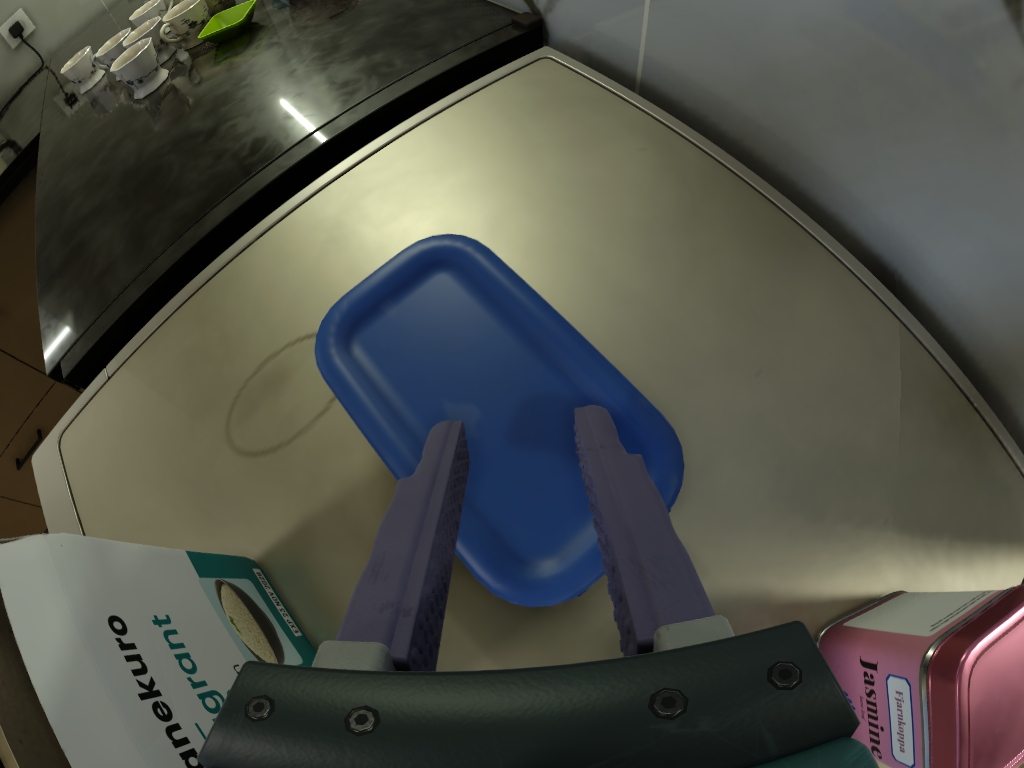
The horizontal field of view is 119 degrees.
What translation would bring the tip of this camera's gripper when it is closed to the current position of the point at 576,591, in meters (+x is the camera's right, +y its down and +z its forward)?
(0.021, 0.059, 0.004)

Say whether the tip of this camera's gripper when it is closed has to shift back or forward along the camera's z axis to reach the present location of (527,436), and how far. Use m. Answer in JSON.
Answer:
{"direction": "forward", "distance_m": 0.029}

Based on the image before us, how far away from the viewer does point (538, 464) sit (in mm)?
192

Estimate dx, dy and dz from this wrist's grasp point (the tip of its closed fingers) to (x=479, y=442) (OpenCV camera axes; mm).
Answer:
(-16, 6, 30)

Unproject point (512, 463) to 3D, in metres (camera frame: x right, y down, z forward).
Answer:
(0.000, 0.031, 0.193)

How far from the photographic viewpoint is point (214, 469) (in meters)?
0.269

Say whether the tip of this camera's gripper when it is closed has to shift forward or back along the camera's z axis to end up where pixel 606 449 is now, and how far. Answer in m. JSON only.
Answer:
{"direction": "back", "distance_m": 0.036}

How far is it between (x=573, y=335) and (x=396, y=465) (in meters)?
0.090

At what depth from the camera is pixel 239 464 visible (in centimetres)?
26.9

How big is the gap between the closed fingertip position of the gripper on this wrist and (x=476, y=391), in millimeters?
44

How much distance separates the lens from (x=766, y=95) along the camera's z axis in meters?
0.283

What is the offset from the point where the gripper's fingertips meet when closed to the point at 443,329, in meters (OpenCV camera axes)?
(-0.033, -0.042, 0.049)

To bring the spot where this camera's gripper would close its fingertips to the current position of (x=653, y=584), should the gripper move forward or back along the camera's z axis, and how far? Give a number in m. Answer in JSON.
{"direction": "back", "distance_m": 0.087}

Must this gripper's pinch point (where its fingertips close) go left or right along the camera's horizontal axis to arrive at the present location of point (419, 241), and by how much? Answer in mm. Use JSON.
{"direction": "left", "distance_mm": 48}

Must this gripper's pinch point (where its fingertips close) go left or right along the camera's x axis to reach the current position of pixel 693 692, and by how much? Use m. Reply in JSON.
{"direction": "right", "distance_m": 0.018}

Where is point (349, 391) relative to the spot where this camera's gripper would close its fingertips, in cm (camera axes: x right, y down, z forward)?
(-7.3, -1.4, 3.8)

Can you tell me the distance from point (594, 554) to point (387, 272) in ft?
0.508

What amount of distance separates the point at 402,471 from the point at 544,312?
0.089 meters

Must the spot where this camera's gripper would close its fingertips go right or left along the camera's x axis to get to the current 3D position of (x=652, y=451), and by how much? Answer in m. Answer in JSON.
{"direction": "right", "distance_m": 0.052}

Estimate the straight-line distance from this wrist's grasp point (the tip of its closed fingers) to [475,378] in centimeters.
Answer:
4.8
